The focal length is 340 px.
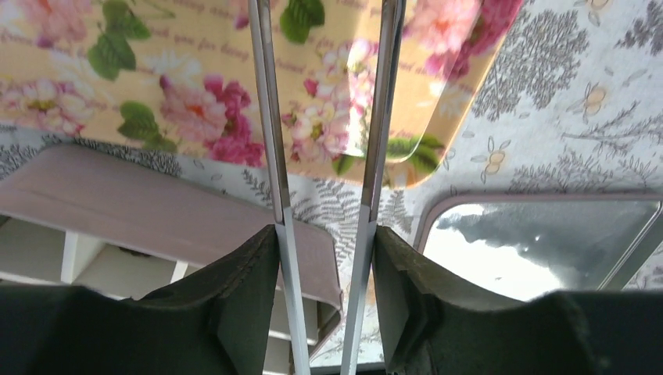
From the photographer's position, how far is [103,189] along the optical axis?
161 millimetres

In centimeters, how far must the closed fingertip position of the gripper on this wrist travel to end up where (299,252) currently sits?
5.1

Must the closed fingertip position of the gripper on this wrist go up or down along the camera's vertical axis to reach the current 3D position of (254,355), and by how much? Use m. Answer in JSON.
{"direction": "down", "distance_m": 0.030}

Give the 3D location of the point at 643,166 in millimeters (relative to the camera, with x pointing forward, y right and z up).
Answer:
(221, 205, 17)

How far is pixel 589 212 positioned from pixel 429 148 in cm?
14.6

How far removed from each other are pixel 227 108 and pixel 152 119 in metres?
0.038

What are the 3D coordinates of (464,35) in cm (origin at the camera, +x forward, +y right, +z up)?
(15.9, 6.2, 7.4)

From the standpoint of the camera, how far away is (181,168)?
0.625 feet

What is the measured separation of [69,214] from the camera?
142mm

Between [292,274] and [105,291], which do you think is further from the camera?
[105,291]

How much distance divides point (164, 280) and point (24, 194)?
0.239 feet

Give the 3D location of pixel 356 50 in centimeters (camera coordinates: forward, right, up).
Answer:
(15.9, 1.1, 6.7)

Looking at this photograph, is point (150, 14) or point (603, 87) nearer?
point (150, 14)

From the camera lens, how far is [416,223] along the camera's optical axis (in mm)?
231

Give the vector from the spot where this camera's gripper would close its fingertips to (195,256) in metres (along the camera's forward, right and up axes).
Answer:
(0.009, -0.063, -0.012)

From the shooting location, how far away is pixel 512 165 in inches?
8.29

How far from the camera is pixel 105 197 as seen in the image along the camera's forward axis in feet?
0.517

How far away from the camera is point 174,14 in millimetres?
143

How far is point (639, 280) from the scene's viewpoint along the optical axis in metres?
0.296

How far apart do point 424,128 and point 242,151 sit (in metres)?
0.100

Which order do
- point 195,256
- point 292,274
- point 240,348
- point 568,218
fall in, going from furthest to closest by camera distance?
point 568,218 → point 195,256 → point 292,274 → point 240,348

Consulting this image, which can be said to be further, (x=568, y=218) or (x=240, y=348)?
(x=568, y=218)

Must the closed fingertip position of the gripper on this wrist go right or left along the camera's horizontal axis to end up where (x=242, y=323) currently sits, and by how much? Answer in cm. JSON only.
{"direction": "left", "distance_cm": 2.1}

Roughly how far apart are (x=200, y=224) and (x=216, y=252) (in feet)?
0.065

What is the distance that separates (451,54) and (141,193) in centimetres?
17.1

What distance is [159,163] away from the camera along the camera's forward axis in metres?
0.188

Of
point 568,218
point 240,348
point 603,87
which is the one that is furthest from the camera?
point 568,218
